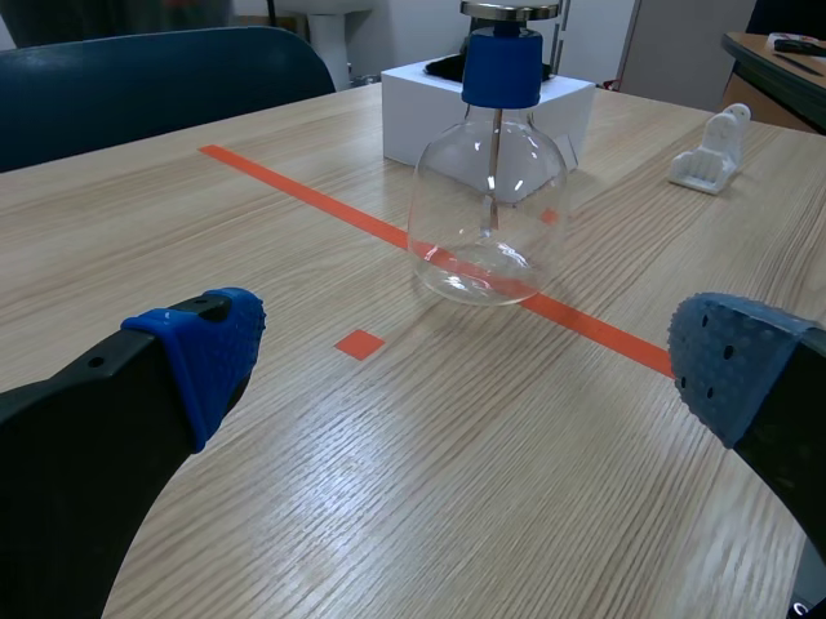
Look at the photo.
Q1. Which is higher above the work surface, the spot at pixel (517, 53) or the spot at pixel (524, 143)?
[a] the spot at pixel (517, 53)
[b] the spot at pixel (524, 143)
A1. [a] the spot at pixel (517, 53)

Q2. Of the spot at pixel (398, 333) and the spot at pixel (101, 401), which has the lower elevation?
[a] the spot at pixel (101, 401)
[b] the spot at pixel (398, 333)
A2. [b] the spot at pixel (398, 333)

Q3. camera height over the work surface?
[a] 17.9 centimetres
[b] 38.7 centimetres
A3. [a] 17.9 centimetres

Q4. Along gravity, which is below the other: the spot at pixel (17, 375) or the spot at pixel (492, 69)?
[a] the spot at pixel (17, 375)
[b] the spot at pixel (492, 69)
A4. [a] the spot at pixel (17, 375)

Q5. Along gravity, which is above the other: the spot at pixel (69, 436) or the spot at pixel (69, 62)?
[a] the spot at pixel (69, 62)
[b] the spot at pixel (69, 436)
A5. [b] the spot at pixel (69, 436)

